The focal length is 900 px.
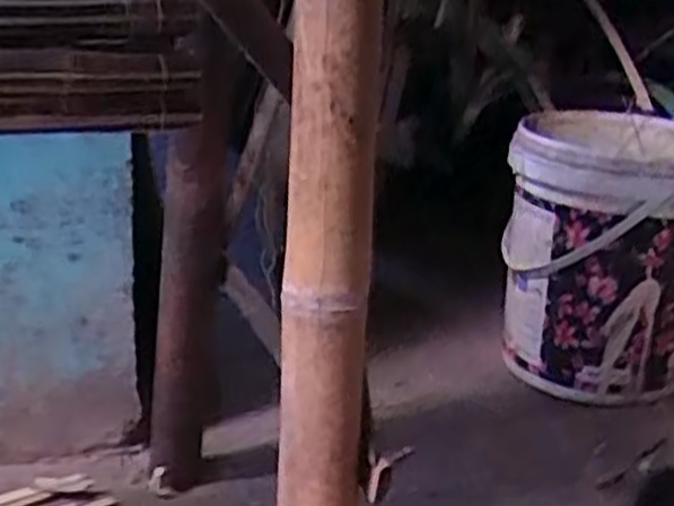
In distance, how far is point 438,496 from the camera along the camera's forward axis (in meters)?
1.092

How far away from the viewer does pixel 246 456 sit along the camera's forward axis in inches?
44.96

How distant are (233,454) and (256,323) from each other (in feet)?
0.981

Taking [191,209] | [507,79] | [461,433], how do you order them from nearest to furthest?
1. [191,209]
2. [461,433]
3. [507,79]

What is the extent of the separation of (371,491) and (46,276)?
1.781 feet

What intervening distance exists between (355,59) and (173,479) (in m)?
0.670

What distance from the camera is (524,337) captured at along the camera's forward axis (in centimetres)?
136.5

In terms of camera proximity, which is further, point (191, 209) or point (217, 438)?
point (217, 438)

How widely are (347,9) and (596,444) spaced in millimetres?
856

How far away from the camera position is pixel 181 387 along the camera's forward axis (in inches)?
40.81

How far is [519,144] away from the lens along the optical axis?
127.9 cm

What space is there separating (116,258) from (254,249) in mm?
204

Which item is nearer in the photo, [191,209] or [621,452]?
[191,209]

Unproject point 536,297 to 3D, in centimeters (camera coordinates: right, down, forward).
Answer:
(29.0, 6.5, 131.1)

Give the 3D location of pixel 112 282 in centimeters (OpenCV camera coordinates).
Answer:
(-26.7, 3.6, 107.0)

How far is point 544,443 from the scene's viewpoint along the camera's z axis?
48.11 inches

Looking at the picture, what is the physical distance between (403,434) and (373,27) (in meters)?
0.741

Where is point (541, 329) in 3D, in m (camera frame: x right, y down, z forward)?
(0.300, 0.112, 1.326)

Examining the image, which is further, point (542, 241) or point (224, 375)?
point (542, 241)

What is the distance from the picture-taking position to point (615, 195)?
47.08 inches

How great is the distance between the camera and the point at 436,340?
1556 mm

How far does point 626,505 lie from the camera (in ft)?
3.545

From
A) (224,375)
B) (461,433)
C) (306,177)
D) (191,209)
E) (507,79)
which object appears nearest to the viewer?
(306,177)
